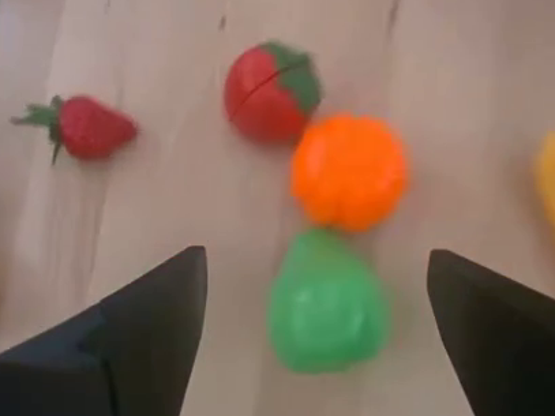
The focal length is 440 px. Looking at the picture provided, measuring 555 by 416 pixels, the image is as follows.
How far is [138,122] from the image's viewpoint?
23.9cm

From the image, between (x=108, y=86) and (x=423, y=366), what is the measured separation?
21.6cm

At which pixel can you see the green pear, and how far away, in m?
(325, 303), 0.167 m

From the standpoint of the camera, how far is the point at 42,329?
230 mm

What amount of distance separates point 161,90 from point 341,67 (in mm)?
97

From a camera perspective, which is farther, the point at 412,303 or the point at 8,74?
the point at 8,74

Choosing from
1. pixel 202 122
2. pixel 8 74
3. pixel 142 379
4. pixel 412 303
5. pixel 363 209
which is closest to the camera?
pixel 142 379

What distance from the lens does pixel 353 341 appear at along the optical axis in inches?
6.62

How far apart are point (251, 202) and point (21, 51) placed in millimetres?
166

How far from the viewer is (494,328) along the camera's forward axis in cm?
8.1

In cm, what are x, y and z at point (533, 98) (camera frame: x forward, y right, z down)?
(21.0, 12.3, -5.2)

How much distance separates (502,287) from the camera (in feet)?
0.269

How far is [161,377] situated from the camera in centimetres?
7.0

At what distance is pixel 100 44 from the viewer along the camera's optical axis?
249 mm

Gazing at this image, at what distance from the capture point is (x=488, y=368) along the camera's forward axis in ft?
0.271

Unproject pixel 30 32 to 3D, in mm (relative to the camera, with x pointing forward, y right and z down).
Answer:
(258, -145, -103)

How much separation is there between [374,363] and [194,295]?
14.5 cm

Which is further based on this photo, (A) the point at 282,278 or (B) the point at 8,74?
(B) the point at 8,74
